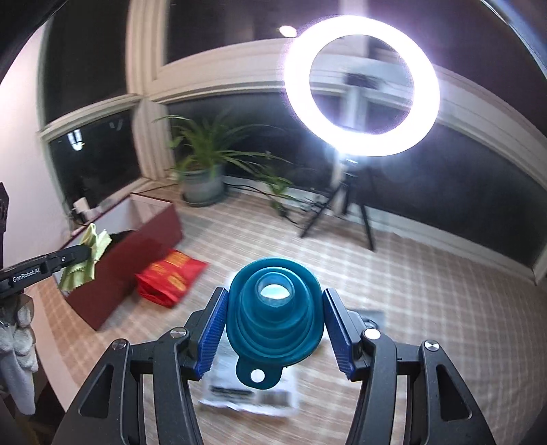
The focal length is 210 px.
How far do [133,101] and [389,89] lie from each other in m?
0.805

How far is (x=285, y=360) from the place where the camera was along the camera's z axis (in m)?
0.094

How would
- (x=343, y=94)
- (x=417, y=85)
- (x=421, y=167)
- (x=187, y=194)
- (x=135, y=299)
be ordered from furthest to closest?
(x=187, y=194) > (x=421, y=167) > (x=343, y=94) > (x=135, y=299) > (x=417, y=85)

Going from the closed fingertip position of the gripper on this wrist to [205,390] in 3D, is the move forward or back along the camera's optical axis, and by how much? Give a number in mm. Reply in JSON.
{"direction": "forward", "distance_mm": 88}

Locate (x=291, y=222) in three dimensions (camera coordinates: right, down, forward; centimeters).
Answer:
(4.2, -3.7, 52.8)

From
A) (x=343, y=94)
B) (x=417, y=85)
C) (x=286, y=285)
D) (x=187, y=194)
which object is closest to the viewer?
(x=286, y=285)

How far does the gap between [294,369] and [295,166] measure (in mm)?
460

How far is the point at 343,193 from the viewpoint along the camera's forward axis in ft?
1.639

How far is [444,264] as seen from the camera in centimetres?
40.4

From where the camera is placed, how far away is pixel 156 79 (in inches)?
19.68

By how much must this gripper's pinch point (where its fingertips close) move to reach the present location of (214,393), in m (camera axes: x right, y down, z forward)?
(-0.080, 0.168, 0.084)

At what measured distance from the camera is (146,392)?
0.660 ft

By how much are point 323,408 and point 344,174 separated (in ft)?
1.308

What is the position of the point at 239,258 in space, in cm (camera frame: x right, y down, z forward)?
(-7.2, 4.2, 42.8)

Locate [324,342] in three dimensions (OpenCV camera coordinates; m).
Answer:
(0.076, 0.159, 0.286)

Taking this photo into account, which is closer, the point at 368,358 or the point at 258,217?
the point at 368,358

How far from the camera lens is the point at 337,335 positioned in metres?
0.082

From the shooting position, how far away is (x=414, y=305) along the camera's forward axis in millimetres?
325

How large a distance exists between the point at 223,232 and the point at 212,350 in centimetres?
43.0

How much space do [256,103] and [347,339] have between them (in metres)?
0.602

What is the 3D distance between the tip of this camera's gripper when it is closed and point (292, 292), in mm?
30

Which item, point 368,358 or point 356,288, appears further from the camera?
point 356,288

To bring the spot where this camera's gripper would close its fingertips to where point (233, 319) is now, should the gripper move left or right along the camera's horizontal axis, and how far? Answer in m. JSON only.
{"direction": "left", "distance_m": 0.023}

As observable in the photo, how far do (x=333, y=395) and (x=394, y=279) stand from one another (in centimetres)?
26.3

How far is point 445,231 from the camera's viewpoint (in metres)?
0.466

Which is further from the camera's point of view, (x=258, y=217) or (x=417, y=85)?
(x=258, y=217)

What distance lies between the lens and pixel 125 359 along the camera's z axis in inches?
2.11
